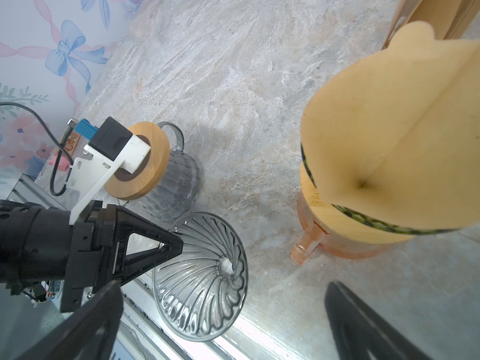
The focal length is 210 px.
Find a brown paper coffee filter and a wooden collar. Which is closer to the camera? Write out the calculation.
Brown paper coffee filter: pixel (409, 133), depth ≈ 13.5 cm
Wooden collar: pixel (158, 148), depth ≈ 25.3 cm
Comparison: 13.5 < 25.3
Closer to the camera: brown paper coffee filter
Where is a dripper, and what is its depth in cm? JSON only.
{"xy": [200, 278], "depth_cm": 24.6}
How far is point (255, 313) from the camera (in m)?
0.250
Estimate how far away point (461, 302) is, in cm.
19.1
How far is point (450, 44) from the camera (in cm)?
10.7
